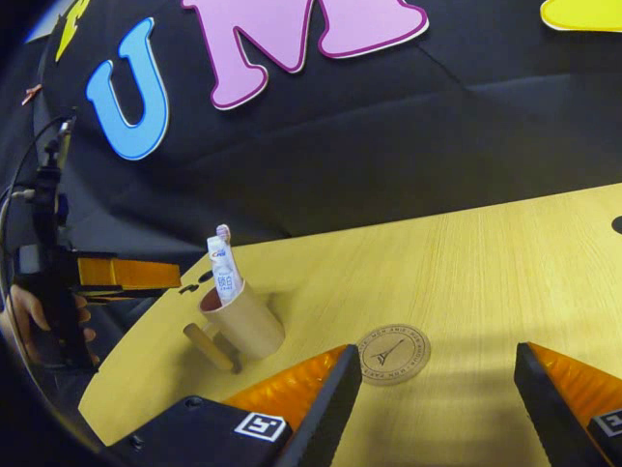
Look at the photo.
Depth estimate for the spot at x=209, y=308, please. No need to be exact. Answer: 40 cm
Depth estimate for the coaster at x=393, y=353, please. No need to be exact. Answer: 30 cm
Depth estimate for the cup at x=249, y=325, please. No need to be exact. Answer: 37 cm
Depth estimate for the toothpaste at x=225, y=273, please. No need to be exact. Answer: 38 cm
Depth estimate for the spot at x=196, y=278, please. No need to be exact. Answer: 74 cm
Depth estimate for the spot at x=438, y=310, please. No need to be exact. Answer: 32 cm
